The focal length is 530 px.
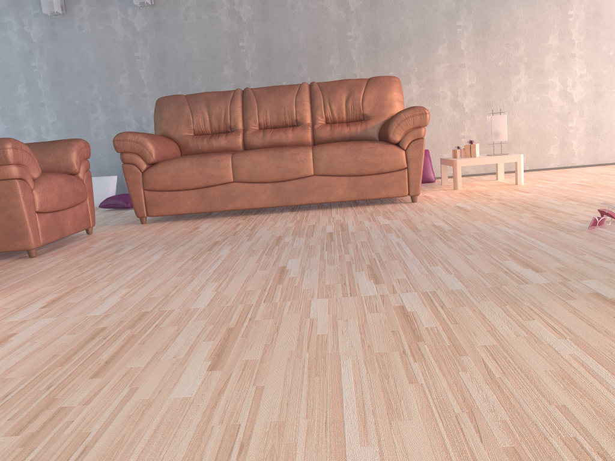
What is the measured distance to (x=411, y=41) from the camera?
203 inches

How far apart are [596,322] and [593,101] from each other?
4696 millimetres

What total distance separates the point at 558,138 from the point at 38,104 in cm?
521

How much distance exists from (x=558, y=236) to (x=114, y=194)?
4.22 m

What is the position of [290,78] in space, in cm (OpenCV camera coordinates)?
(-17, -150, 526)

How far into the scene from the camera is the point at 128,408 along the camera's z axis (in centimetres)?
102

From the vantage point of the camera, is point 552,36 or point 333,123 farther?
point 552,36

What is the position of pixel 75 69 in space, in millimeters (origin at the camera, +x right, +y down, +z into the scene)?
(-2311, -1610, 5316)

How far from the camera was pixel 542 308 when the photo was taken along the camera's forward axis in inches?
54.2

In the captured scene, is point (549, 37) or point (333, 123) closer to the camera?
point (333, 123)

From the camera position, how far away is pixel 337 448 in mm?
831

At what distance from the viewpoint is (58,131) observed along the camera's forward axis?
5427 mm

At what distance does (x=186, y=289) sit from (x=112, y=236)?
5.46 ft

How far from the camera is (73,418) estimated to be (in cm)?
100

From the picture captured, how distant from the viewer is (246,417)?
95cm

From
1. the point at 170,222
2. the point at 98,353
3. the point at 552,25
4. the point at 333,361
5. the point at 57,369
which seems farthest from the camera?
the point at 552,25

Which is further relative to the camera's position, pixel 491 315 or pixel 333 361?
pixel 491 315

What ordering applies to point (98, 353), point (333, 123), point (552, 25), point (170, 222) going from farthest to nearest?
point (552, 25)
point (333, 123)
point (170, 222)
point (98, 353)

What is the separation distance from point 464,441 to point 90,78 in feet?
17.8

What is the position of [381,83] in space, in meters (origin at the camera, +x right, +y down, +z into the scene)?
(0.59, -1.19, 4.30)

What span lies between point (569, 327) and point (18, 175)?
255 centimetres

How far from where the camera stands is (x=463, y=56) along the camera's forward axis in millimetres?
5163

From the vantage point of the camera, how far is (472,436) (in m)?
0.83
